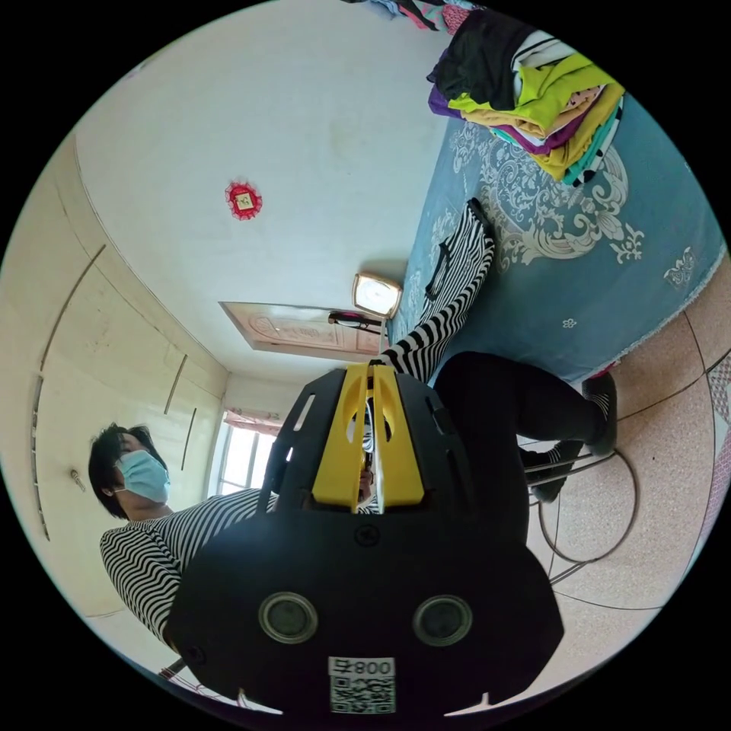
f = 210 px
For the point at column 362, row 339 versus the point at column 384, row 280, the deeper object is the point at column 362, row 339.
The point at column 423, row 236 has a depth from the camera of 1.00 meters.
Compared with the point at column 210, row 305, the point at column 272, row 340 is farther from the lens by 0.82 meters.
Comparing how far the point at column 317, row 234 and the point at column 253, row 341 are from the camera, the farther is the point at column 253, row 341.
